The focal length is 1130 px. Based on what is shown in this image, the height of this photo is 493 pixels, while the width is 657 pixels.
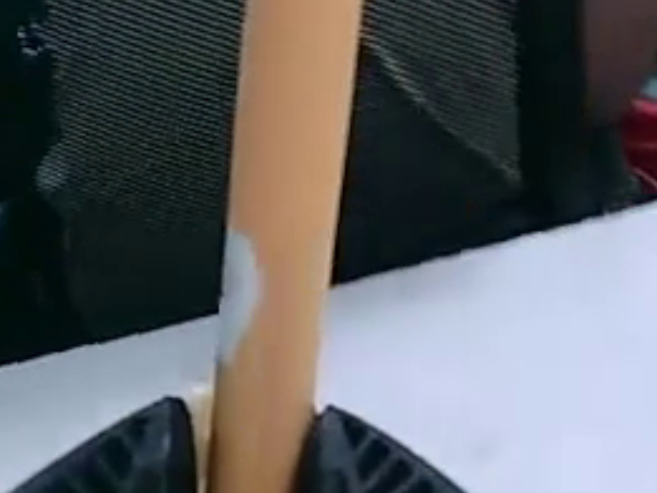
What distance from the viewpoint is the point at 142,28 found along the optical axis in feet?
1.961

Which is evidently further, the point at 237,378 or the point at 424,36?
the point at 424,36

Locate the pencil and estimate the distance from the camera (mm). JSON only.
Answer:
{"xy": [273, 215], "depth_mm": 131}

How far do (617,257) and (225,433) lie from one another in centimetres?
37.6

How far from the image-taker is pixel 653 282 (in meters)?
0.463

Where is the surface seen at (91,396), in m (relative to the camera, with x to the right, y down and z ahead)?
(-0.102, 0.065, 0.484)

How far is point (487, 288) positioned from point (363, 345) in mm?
61

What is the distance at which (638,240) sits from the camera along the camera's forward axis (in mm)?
493

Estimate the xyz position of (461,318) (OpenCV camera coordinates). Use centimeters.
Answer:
(5.5, 3.0, 47.4)

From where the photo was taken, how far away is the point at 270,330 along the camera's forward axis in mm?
132

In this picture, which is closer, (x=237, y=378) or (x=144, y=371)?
(x=237, y=378)

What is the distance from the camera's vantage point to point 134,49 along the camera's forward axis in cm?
60.7

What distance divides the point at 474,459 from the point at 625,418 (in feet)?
0.178

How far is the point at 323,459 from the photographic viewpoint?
0.125 metres

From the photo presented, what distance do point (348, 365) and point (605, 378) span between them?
10.2cm

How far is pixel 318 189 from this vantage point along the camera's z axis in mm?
133

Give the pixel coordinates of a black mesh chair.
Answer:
(147, 51)

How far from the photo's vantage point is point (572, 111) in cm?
65.2

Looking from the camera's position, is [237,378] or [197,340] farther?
[197,340]
